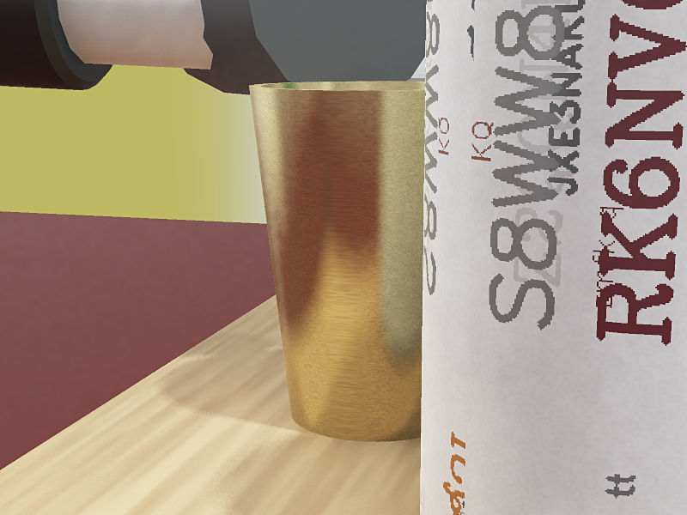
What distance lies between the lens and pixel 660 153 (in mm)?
163

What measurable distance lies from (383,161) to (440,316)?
7.6cm

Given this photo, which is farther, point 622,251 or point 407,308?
point 407,308

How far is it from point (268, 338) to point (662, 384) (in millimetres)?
230

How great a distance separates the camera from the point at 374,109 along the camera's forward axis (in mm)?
260

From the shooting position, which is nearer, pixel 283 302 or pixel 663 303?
pixel 663 303

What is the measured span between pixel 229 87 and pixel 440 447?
0.20 metres

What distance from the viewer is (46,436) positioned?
2.42m

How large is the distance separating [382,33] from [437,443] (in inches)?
6.47

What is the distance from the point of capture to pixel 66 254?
14.855ft

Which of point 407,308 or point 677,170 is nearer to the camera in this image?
point 677,170

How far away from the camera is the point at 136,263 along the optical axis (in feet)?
14.21

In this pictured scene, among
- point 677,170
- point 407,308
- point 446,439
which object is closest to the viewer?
point 677,170

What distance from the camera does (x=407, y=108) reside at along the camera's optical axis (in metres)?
0.26

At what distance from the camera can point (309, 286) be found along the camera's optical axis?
0.28 meters

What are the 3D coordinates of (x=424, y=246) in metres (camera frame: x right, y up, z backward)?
(0.015, 0.002, -0.205)

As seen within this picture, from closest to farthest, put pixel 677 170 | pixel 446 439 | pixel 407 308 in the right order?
pixel 677 170 < pixel 446 439 < pixel 407 308

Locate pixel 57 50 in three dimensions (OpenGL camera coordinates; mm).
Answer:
(-92, 66, -347)

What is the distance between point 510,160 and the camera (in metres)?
0.17

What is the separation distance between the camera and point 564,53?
0.545ft

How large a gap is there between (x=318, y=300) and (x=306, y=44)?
0.272 feet

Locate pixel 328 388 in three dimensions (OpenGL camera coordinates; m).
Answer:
(-0.004, -0.034, -0.285)
